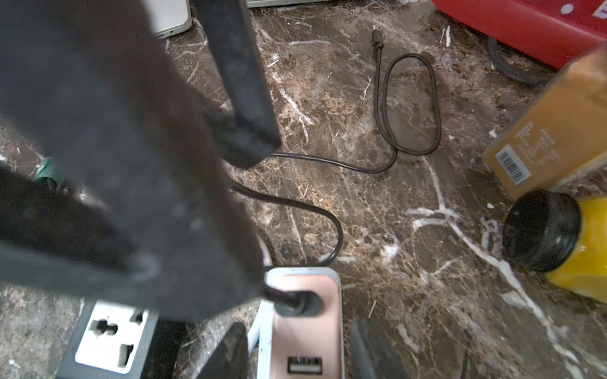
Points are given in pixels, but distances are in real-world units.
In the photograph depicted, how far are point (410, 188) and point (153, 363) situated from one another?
0.19 metres

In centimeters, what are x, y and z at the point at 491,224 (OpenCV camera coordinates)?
(12.6, 2.2, 17.7)

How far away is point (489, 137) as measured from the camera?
20.1cm

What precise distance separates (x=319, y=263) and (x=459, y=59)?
0.684ft

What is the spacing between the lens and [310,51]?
252 millimetres

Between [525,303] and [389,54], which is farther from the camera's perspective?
[389,54]

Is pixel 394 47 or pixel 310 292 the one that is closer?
pixel 310 292

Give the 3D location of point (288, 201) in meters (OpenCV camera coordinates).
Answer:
(-0.011, 0.008, 0.196)

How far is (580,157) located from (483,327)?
99 millimetres

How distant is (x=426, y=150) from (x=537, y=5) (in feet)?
0.42

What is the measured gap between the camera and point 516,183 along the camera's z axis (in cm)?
16.9

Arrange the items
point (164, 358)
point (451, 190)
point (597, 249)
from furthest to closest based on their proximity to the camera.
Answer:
point (451, 190) > point (164, 358) > point (597, 249)

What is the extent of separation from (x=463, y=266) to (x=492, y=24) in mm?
188

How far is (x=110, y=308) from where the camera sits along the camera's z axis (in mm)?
149

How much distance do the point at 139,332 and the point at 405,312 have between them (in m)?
0.15

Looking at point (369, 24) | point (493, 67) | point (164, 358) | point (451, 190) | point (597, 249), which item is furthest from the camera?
point (369, 24)

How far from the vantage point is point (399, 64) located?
236 millimetres

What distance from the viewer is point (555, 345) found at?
0.15 meters

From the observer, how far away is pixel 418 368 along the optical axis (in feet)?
0.50

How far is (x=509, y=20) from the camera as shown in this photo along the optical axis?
207mm

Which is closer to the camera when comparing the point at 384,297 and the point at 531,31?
the point at 384,297

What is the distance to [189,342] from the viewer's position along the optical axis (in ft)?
0.55

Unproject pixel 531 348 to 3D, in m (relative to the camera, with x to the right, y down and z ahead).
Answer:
(0.129, 0.084, 0.150)
